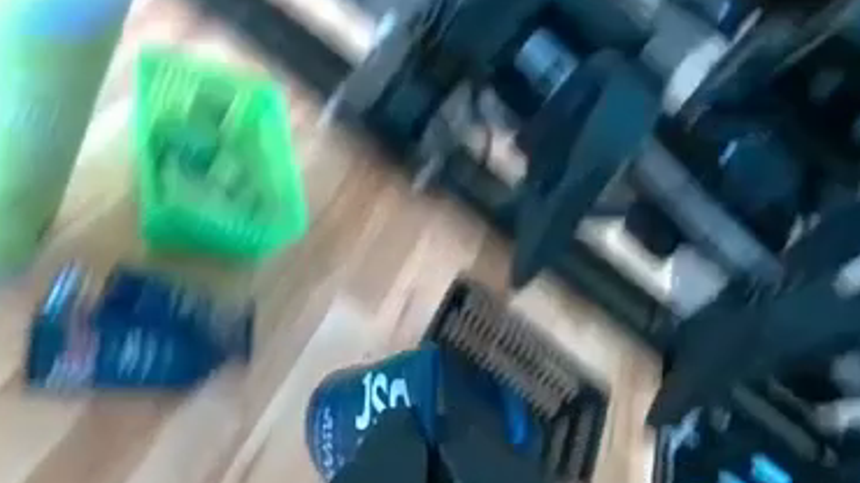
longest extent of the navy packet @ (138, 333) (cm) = 14.0
